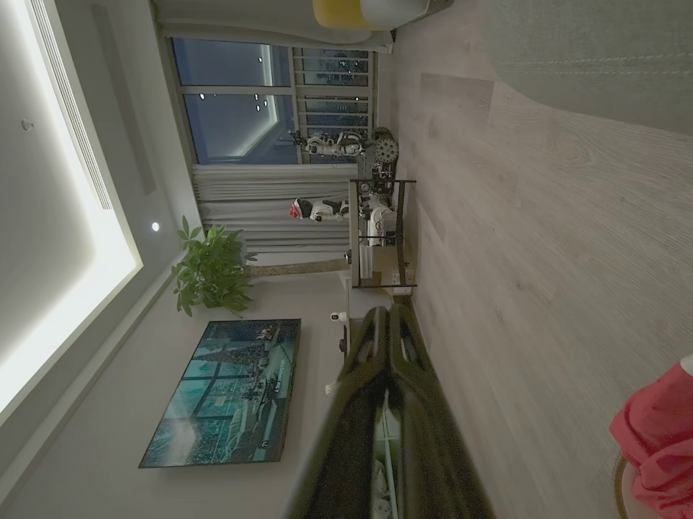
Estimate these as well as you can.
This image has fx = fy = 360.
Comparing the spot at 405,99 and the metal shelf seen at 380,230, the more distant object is the metal shelf seen at 380,230.
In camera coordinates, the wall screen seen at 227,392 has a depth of 2.36 m.
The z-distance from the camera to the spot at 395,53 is 2.91 m.
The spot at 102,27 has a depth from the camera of 3.17 m.
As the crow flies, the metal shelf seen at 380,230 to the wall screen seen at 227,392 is 1.59 m.
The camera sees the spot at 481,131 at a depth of 1.19 m.
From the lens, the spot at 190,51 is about 3.48 m away.
